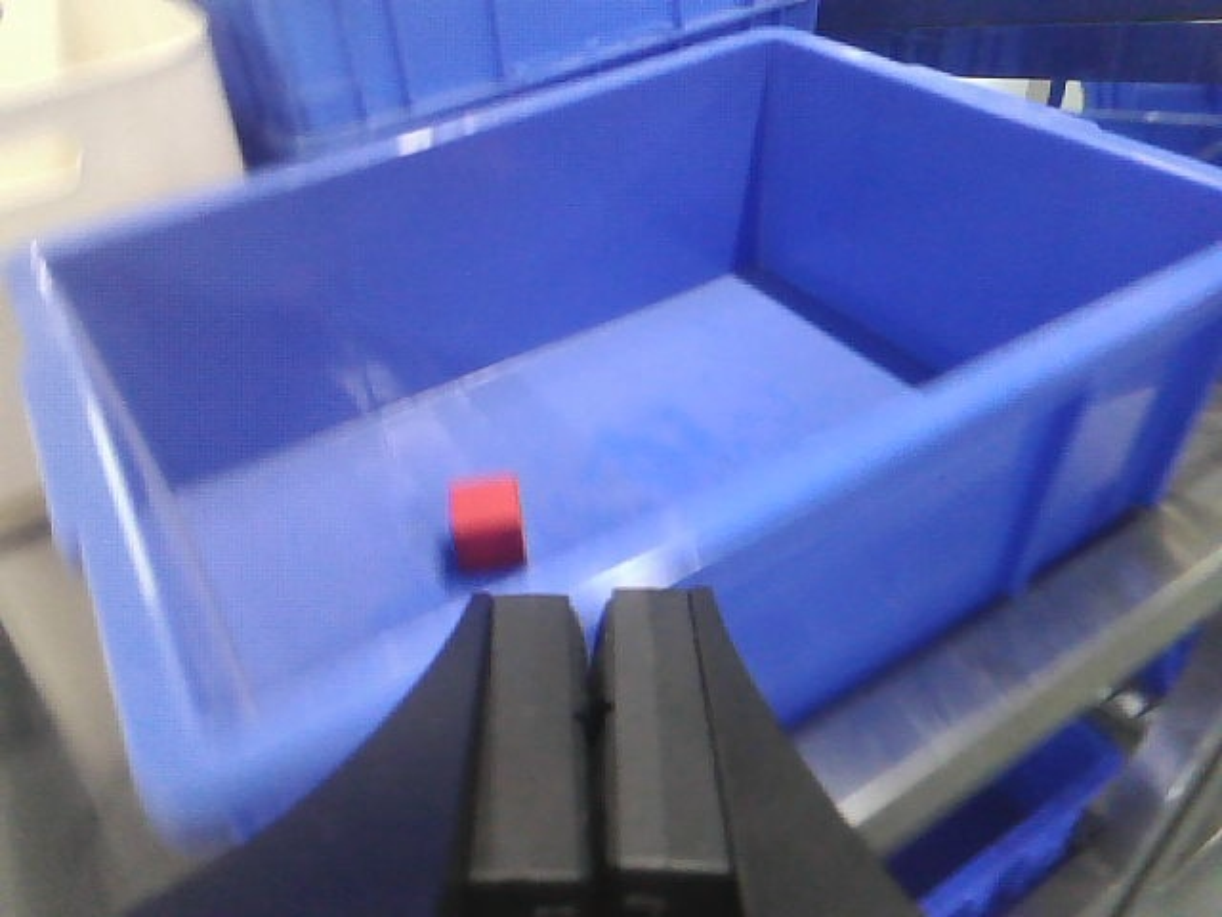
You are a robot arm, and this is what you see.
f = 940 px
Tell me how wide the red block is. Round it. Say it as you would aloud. Three centimetres
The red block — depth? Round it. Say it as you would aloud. Forty-six centimetres
